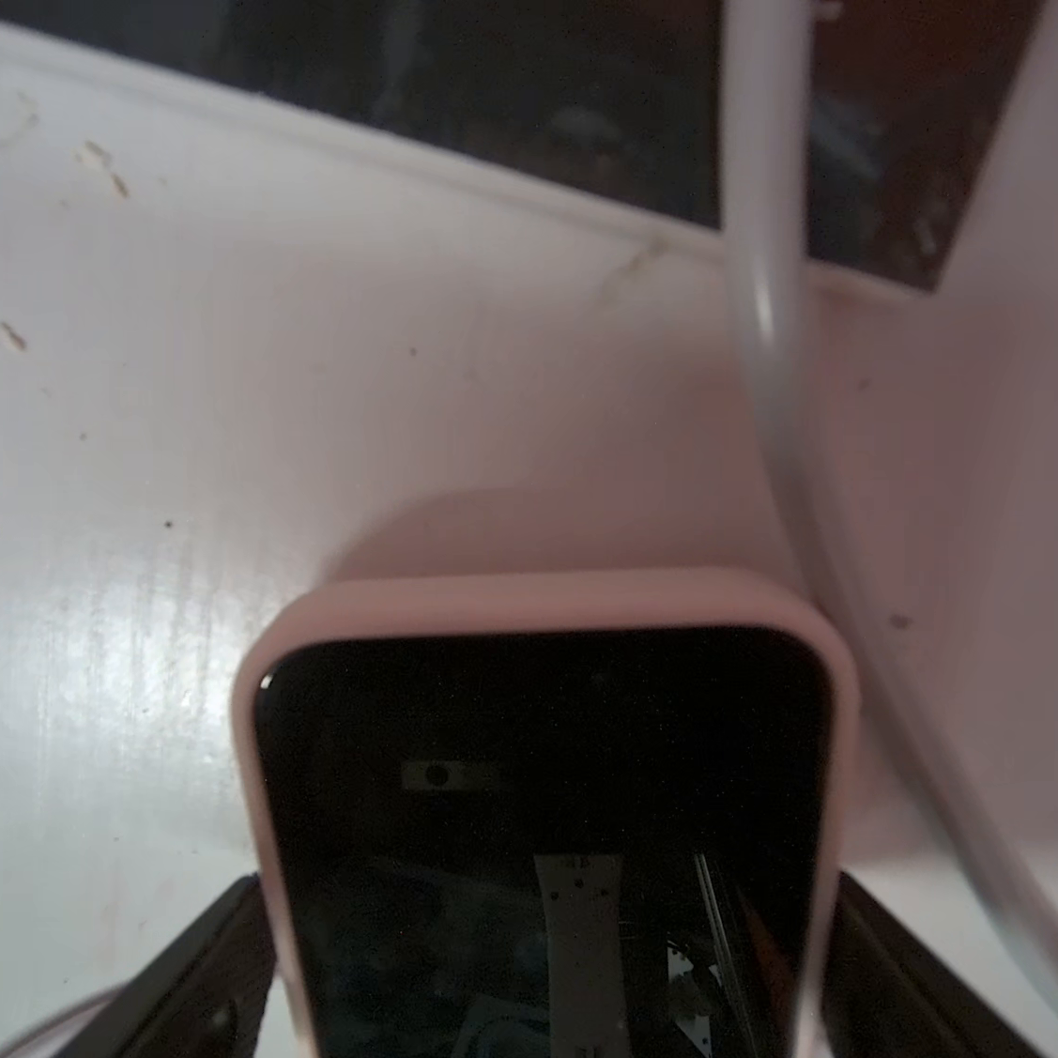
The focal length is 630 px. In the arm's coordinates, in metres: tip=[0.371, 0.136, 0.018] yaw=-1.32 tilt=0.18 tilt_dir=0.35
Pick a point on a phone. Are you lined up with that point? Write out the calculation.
Phone: at (546, 764)
Spot straight below the gripper: (535, 911)
Gap right in the image ≈ 0.001 m
Gap up in the image ≈ 0.030 m
Image right, in the arm's axes = (cos(yaw), sin(yaw)) = (cos(-1.32), sin(-1.32)) = (0.248, -0.969)
Image up, in the arm's axes = (-sin(yaw), cos(yaw)) = (0.969, 0.248)
Move = gap right × image right + gap up × image up = 0.001 × (0.248, -0.969) + 0.030 × (0.969, 0.248) = (0.029, 0.006) m
New position = tip + move = (0.371, 0.136) + (0.029, 0.006) = (0.400, 0.142) m
Length of the move = √(0.029² + 0.006²) = 0.030 m
Lined up (within 0.02 m)? 0.030 ≥ 0.02, so no
